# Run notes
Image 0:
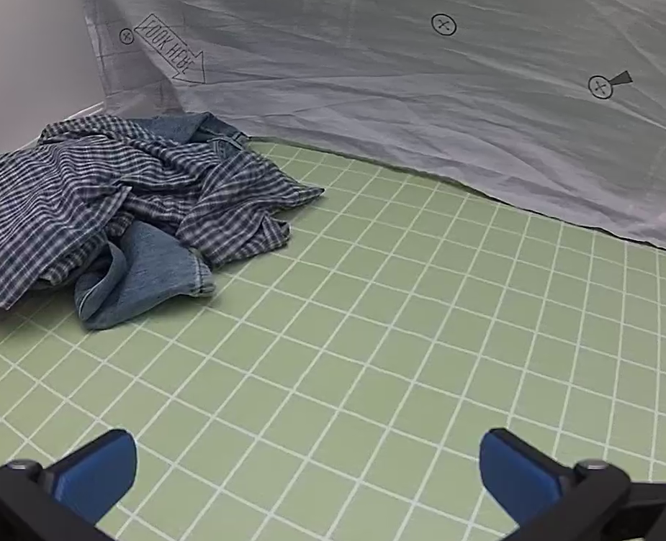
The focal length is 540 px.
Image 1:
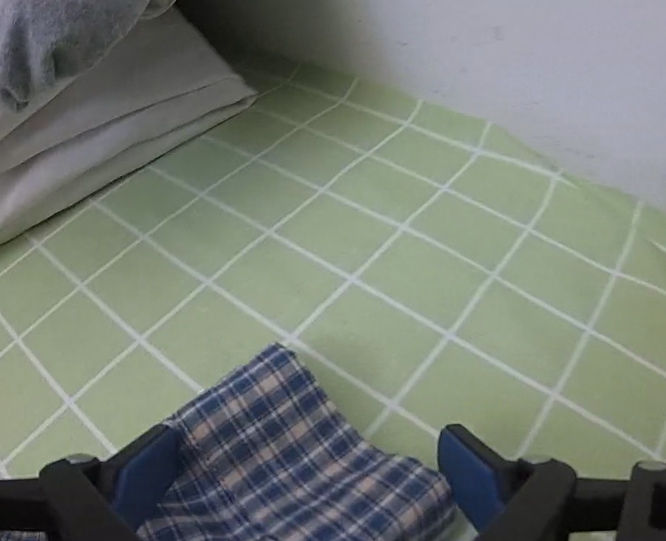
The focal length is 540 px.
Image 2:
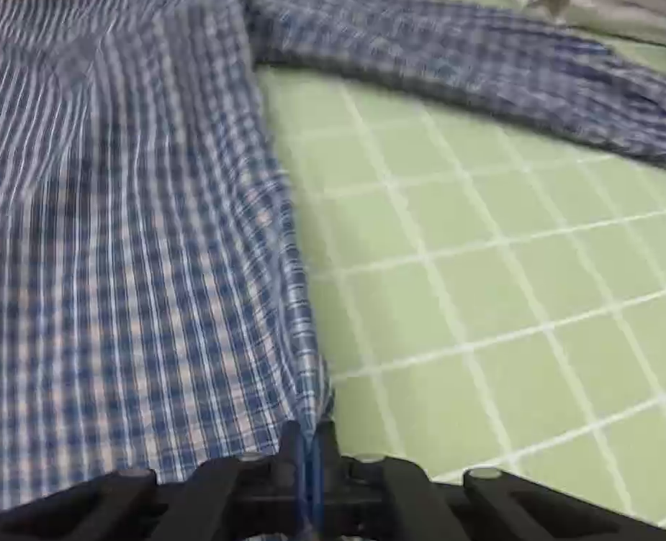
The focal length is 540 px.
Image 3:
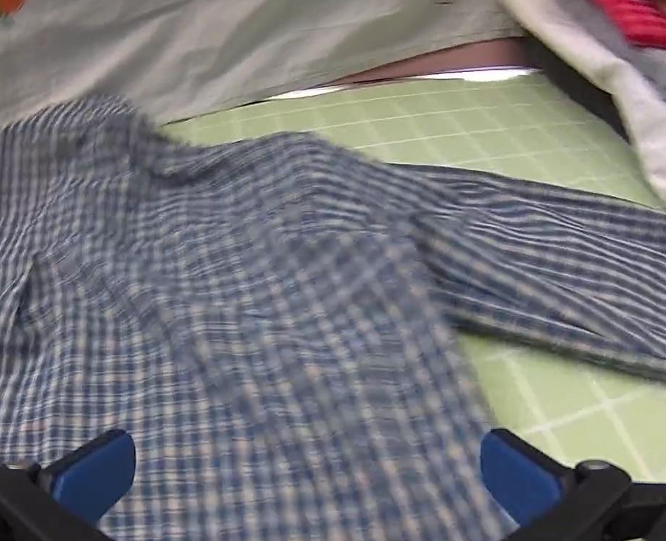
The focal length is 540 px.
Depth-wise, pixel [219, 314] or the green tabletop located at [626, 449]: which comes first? the green tabletop located at [626, 449]
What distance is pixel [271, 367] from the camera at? 0.236 m
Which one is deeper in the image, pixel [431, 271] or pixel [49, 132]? pixel [49, 132]
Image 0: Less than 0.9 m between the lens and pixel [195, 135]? yes
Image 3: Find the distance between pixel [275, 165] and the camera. 0.378 m
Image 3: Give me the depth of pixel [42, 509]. 0.066 m
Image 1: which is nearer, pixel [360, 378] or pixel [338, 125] pixel [360, 378]
